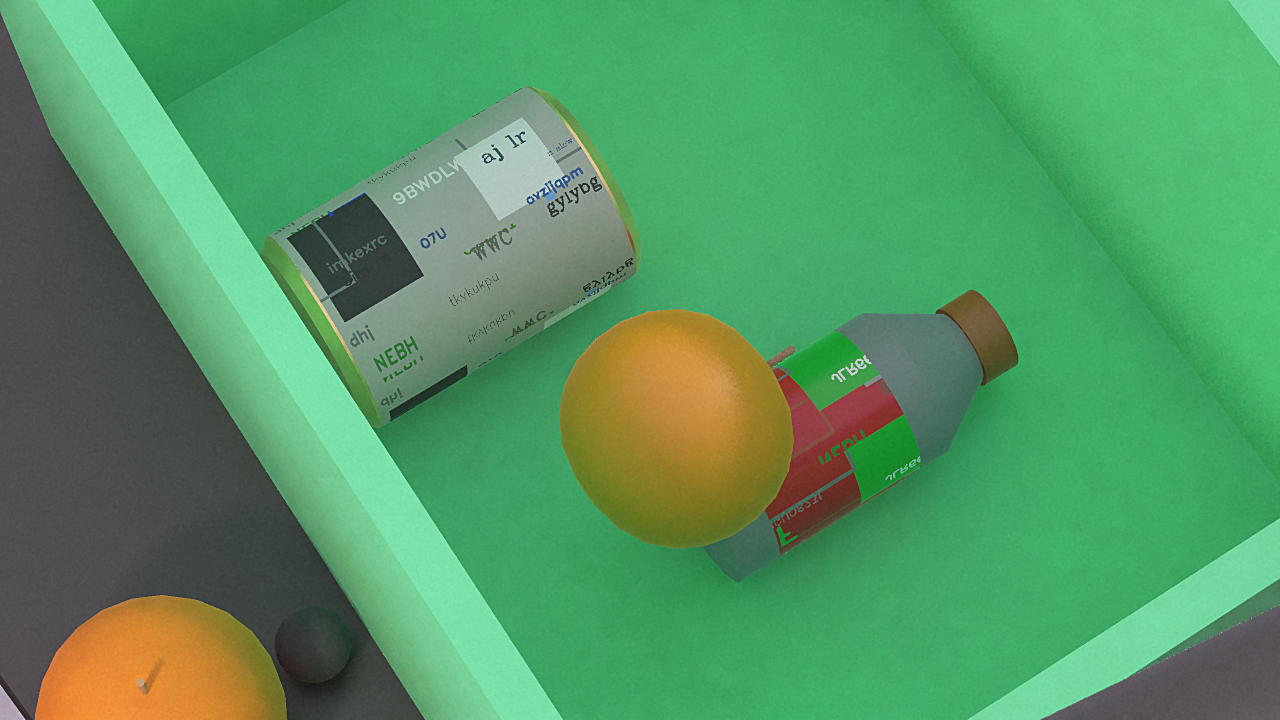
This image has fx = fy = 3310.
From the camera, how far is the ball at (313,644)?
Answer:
About 1084 millimeters
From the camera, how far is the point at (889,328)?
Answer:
About 1090 millimeters
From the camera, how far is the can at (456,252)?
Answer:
About 1078 millimeters
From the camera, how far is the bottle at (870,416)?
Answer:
About 1078 millimeters
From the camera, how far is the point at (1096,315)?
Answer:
About 1146 millimeters
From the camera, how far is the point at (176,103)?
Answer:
About 1176 millimeters
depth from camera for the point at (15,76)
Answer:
About 1183 millimeters
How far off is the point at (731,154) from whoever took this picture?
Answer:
About 1168 millimeters
